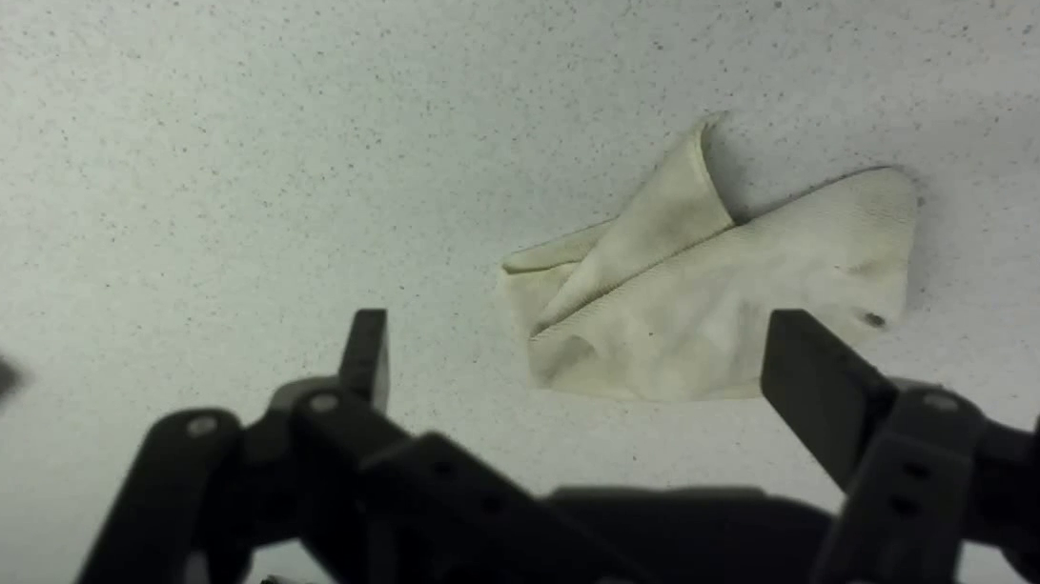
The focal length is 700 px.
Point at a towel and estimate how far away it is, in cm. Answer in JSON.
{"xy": [644, 296], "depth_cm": 38.8}
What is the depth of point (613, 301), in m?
0.39
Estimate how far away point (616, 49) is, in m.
0.31
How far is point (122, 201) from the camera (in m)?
0.39
